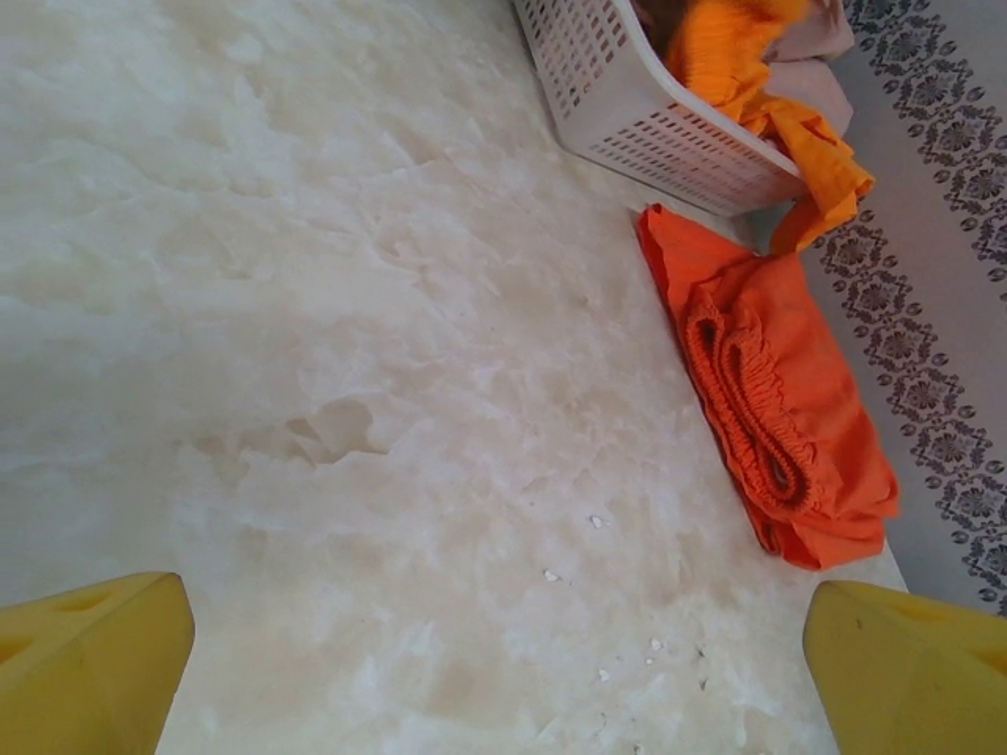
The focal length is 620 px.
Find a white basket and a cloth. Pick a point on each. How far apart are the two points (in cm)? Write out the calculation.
White basket: pixel (623, 117), depth: about 44.2 cm
Cloth: pixel (806, 463), depth: about 44.7 cm
Gap across the image: about 28.3 cm
Depth gap = 44.7 - 44.2 = 0.5 cm
Distance = sqrt(gap across the image^2 + depth gap^2) = sqrt(28.3^2 + 0.5^2) = 28.3 cm
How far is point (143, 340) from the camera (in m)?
0.222
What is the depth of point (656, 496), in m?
0.389
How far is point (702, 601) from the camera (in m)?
0.377
